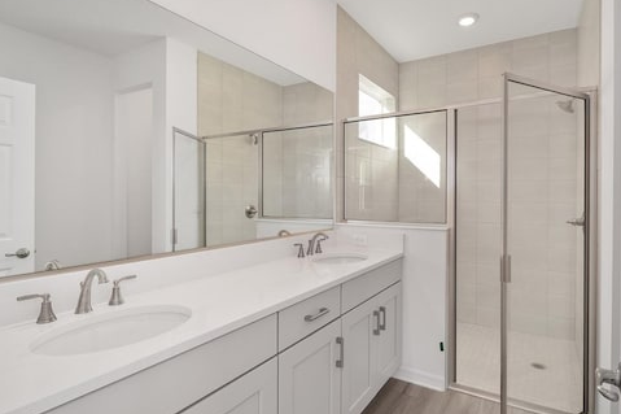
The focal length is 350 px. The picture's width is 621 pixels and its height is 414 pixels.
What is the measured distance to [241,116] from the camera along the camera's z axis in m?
1.97

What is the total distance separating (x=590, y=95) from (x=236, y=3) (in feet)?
6.30

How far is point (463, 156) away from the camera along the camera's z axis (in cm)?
304

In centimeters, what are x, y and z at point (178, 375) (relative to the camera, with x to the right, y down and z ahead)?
(-33, 43, 94)

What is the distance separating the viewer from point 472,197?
2938 millimetres

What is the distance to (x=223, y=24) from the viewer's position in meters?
1.82

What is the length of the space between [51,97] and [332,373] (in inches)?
58.3

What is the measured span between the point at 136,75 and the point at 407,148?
6.03 feet

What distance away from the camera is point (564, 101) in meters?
1.72

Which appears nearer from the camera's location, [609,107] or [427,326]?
[609,107]

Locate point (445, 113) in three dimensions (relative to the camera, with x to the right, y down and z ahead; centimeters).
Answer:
(92, -63, 226)

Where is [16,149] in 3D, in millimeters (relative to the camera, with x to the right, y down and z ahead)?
(-886, -175, 1167)

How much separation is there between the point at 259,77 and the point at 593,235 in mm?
1995

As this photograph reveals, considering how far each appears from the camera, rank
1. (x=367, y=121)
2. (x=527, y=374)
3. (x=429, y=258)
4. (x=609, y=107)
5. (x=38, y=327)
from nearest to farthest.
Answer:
(x=38, y=327)
(x=609, y=107)
(x=527, y=374)
(x=429, y=258)
(x=367, y=121)

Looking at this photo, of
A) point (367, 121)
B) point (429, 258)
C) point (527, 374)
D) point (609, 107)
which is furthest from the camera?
point (367, 121)

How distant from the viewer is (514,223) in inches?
64.4

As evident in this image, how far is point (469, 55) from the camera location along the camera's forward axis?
3204 mm

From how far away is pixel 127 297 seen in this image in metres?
1.38

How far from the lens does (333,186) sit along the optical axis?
2590 millimetres

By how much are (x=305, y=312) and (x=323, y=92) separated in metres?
1.68

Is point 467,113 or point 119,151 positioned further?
point 467,113

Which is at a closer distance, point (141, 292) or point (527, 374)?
point (141, 292)

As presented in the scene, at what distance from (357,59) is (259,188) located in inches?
61.8
